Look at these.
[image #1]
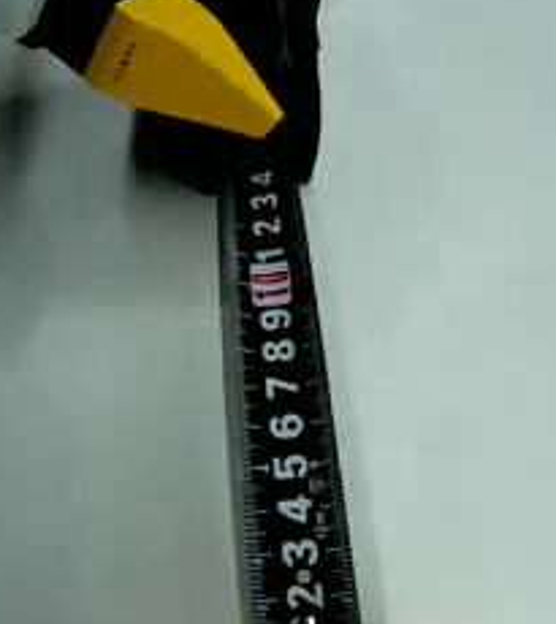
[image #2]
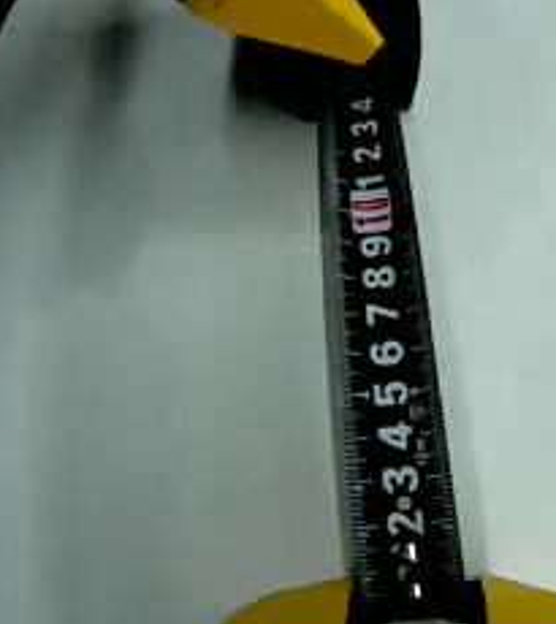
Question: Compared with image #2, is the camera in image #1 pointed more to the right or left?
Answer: right

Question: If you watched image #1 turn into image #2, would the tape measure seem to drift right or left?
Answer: right

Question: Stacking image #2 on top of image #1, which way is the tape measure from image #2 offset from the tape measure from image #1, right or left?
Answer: right

